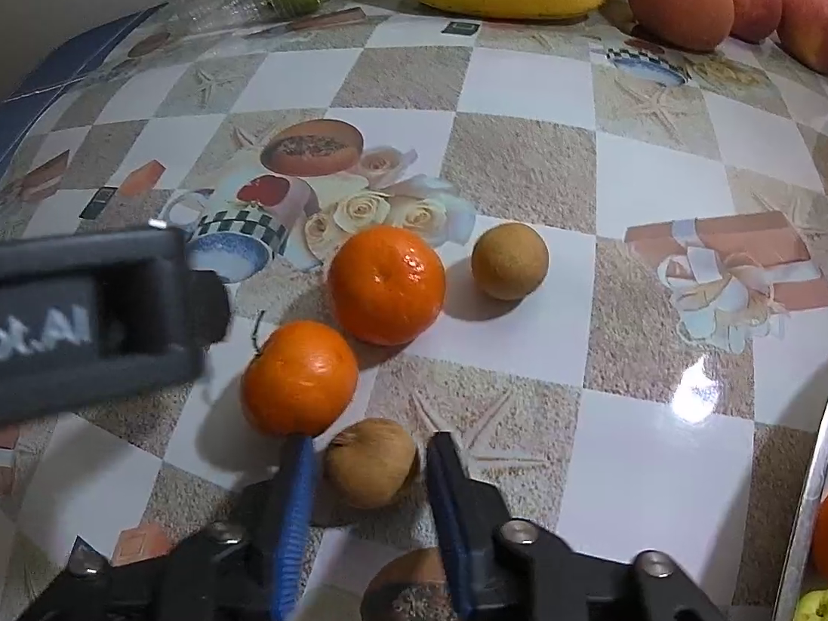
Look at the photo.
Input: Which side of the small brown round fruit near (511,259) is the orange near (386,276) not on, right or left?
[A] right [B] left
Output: A
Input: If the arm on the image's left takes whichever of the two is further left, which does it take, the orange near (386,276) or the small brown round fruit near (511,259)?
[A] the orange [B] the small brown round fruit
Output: A
